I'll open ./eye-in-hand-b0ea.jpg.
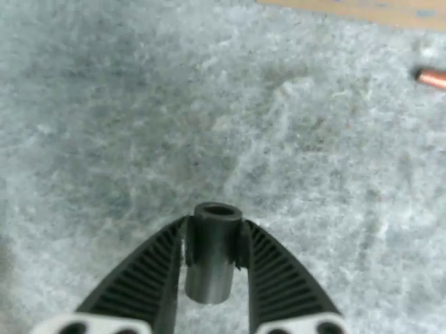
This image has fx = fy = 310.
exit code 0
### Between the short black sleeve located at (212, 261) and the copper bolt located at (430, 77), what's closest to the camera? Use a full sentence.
Depth-wise, of the short black sleeve located at (212, 261) and the copper bolt located at (430, 77), the nearer is the short black sleeve.

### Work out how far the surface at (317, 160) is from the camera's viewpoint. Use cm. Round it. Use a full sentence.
Measured from the camera, the surface at (317, 160) is 21 cm away.

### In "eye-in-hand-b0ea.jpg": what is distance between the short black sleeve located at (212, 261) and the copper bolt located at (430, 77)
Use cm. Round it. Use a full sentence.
The distance separating the short black sleeve located at (212, 261) and the copper bolt located at (430, 77) is roughly 17 cm.

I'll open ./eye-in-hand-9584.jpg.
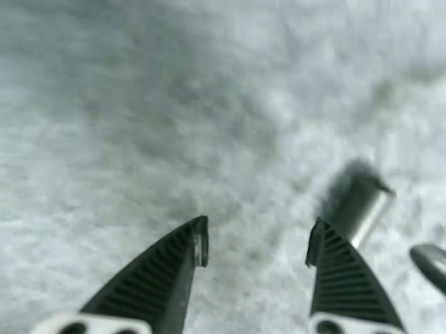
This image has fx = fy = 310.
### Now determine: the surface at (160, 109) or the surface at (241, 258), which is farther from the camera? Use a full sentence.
Looking at the surface at (160, 109) and the surface at (241, 258), the one further back is the surface at (241, 258).

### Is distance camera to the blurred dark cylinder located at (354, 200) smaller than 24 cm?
yep

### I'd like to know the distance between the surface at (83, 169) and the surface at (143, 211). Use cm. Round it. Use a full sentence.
The surface at (83, 169) and the surface at (143, 211) sit about 3 cm from each other.

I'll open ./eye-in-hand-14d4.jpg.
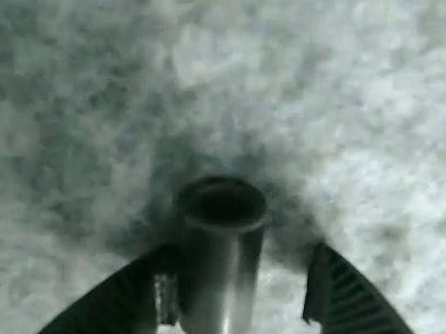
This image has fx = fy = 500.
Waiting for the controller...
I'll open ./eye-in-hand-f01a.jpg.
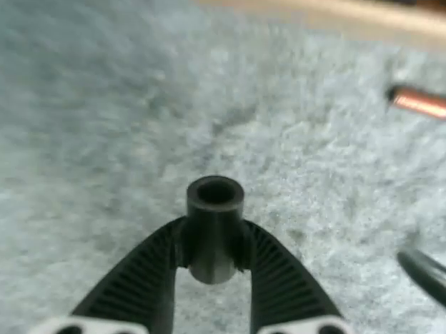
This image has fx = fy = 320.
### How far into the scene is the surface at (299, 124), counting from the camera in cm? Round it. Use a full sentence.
The camera sees the surface at (299, 124) at a depth of 17 cm.

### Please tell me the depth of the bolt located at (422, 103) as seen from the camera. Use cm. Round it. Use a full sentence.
From where the picture was taken, the bolt located at (422, 103) is about 16 cm away.

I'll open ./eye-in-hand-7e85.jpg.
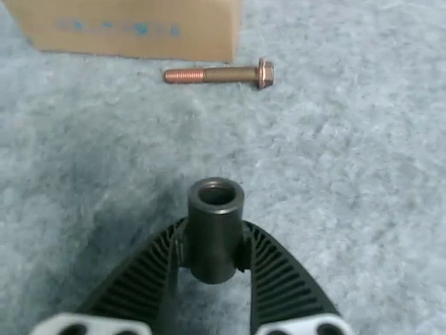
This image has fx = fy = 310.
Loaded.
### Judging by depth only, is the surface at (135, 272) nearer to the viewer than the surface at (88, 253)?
yep

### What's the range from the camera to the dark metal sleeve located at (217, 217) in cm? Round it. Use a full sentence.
The dark metal sleeve located at (217, 217) has a depth from the camera of 10 cm.

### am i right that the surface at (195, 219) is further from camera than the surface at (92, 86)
nope

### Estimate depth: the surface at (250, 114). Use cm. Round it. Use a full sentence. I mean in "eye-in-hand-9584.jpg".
Looking through the camera, the surface at (250, 114) is about 13 cm away.

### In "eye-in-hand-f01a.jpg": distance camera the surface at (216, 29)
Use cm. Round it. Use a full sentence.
Relative to the camera, the surface at (216, 29) sits at a depth of 16 cm.

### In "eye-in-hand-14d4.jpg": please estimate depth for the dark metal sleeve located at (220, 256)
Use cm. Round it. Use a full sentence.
In camera coordinates, the dark metal sleeve located at (220, 256) has a depth of 10 cm.

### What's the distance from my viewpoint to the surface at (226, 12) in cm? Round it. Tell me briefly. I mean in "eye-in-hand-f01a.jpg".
The surface at (226, 12) sits 16 cm from the camera.

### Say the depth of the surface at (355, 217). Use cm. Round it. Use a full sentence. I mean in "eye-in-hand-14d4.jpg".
The z-distance from the camera to the surface at (355, 217) is 11 cm.

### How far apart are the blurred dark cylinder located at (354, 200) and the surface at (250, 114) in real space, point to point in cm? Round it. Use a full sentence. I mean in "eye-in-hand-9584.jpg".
The segment joining the blurred dark cylinder located at (354, 200) and the surface at (250, 114) has a length of 6 cm.

